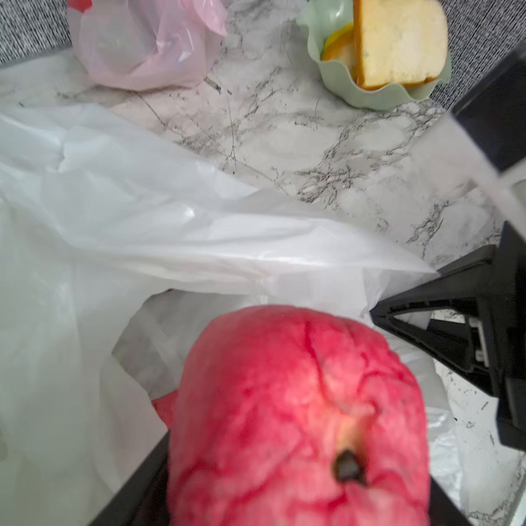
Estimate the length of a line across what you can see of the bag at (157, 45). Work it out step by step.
True size ~ 16.0 cm
Endpoints: (72, 45), (220, 45)
Size in the image = 220 - 72 = 148 px
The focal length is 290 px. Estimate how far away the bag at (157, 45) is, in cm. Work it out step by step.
Distance = focal length * true size / size in the image = 290 * 16.0 / 148 = 31.4 cm
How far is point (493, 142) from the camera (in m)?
0.115
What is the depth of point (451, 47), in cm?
48.0
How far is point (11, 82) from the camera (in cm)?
35.0
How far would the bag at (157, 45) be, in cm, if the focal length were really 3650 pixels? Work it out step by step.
Distance = focal length * true size / size in the image = 3650 * 16.0 / 148 = 394.6 cm
